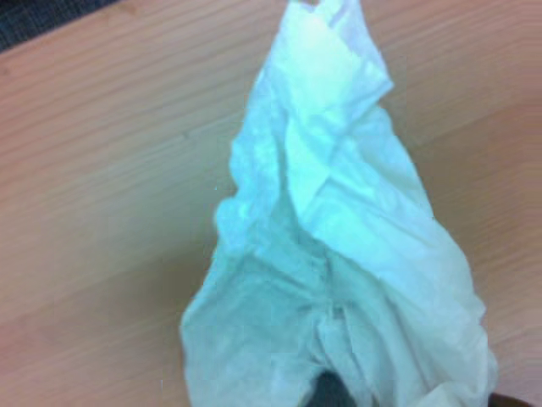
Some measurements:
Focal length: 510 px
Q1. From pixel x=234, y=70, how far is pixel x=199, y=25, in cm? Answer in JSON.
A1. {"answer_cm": 1.6}

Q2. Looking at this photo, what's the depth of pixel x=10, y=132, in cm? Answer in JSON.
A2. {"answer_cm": 14.7}

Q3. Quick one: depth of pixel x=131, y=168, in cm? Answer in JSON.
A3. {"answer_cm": 14.8}

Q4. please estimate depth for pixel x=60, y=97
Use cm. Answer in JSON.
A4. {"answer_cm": 14.8}

